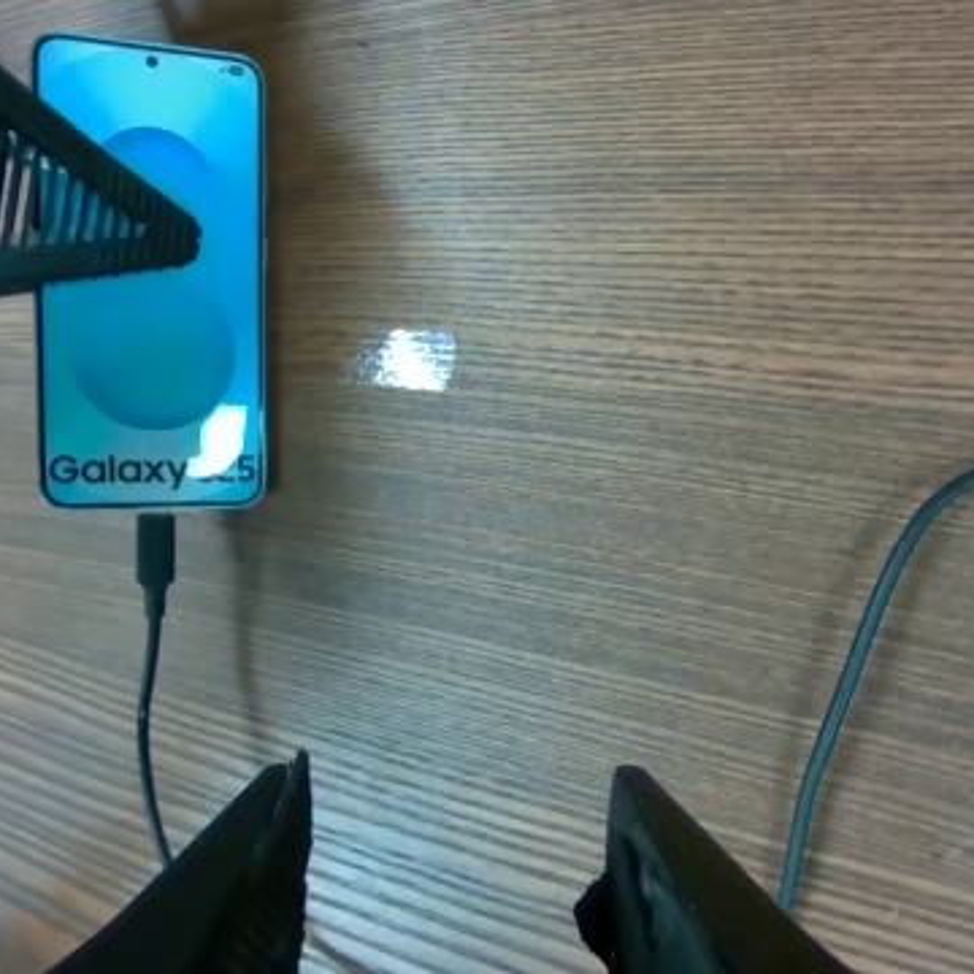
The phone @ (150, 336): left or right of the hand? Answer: left
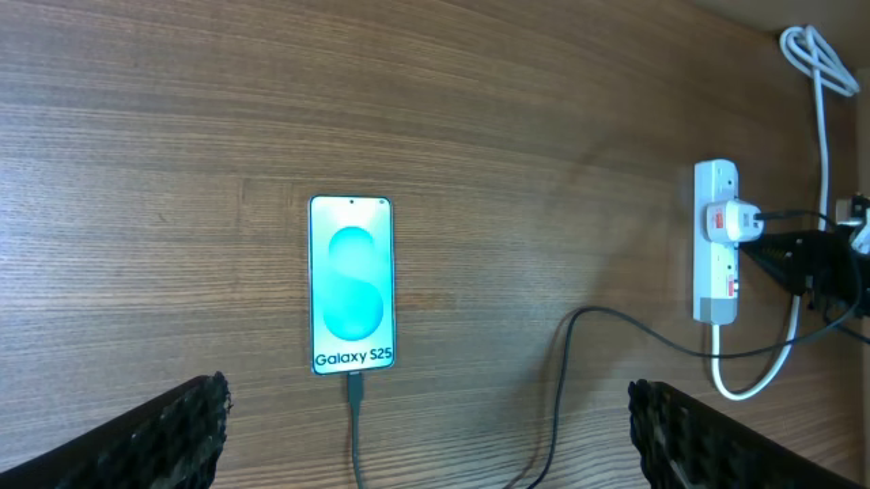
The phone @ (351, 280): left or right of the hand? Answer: left
